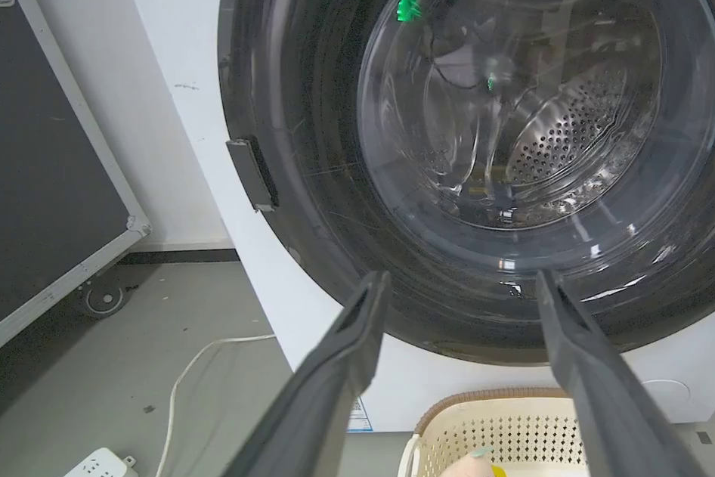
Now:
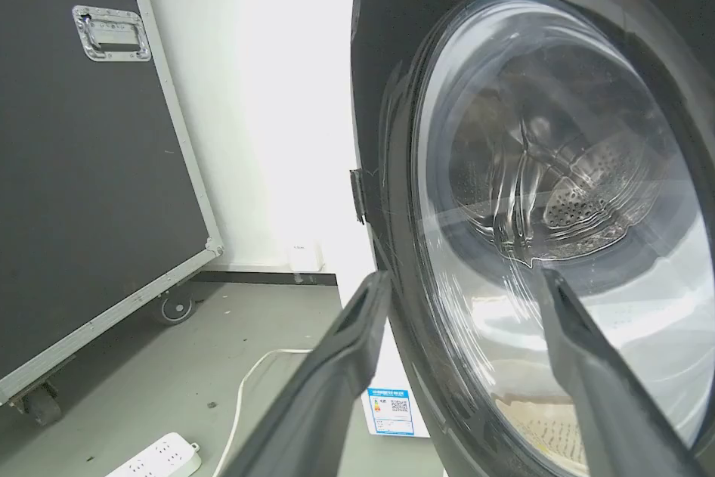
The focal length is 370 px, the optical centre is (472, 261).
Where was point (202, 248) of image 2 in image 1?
[123, 229]
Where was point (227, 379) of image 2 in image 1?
[165, 378]
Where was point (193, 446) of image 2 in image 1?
[127, 460]
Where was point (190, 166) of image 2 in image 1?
[91, 133]
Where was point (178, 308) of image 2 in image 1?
[106, 299]
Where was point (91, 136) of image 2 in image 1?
out of view
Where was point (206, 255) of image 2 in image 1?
[129, 237]
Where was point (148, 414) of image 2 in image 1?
[77, 425]
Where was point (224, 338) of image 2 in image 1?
[161, 329]
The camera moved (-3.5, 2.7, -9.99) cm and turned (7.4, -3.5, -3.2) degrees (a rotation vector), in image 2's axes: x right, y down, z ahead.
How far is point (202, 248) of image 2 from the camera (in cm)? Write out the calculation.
Same point in image 1: (123, 229)
Lens distortion: too large to triangulate
Depth by eye ≈ 102.9 cm
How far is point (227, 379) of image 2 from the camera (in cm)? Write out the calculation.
Same point in image 1: (165, 378)
Lens distortion: too large to triangulate
Depth by eye ≈ 83.0 cm
